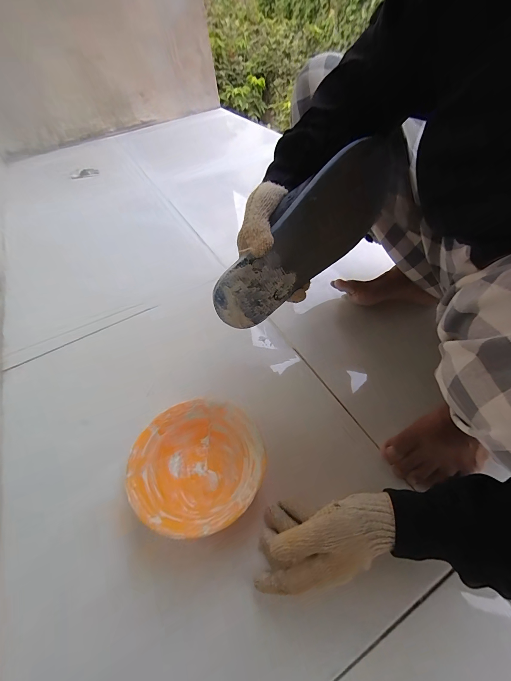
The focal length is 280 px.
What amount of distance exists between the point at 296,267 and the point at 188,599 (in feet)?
1.448

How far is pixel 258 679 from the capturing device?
273mm

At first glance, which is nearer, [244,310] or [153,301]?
[244,310]

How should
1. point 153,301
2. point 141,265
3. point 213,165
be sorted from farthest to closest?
1. point 213,165
2. point 141,265
3. point 153,301

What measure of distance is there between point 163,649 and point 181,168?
127.0cm

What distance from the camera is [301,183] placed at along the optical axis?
12.05 inches

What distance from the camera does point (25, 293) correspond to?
2.178ft

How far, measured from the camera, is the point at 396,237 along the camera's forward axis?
16.05 inches

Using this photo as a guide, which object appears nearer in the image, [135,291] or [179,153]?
[135,291]

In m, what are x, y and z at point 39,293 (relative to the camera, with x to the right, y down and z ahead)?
(-0.509, -0.110, 0.655)

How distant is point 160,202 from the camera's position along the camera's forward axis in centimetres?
93.4

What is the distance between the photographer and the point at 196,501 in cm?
35.7

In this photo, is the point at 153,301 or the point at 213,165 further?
the point at 213,165

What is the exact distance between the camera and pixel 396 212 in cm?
38.6

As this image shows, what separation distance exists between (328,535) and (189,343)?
0.458 metres

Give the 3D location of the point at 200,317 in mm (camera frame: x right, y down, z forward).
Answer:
(-126, -52, 630)

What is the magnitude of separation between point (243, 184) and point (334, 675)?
3.744 ft

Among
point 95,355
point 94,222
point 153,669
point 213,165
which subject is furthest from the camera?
point 213,165

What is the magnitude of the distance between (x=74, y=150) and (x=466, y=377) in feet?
5.908

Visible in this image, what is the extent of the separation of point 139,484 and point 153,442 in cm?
5.8

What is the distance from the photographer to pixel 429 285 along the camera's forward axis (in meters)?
0.442

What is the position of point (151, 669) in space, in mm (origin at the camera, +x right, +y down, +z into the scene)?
(-117, 367, 305)

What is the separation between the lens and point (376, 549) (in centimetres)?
26.3
